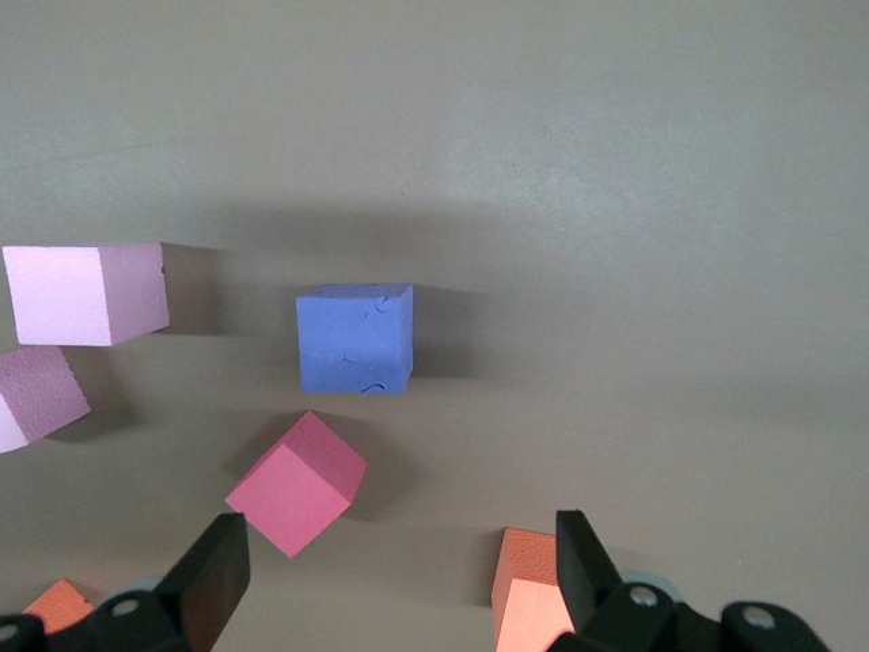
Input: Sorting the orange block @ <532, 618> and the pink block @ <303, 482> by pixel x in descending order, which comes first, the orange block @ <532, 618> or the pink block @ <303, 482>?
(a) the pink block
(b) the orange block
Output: b
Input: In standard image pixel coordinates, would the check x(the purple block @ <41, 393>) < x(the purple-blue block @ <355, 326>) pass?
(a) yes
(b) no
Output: a
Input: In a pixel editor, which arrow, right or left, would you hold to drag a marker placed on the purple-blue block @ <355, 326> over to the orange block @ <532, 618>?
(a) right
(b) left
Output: a
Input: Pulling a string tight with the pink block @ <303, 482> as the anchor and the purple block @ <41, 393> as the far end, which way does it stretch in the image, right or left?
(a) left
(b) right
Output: a
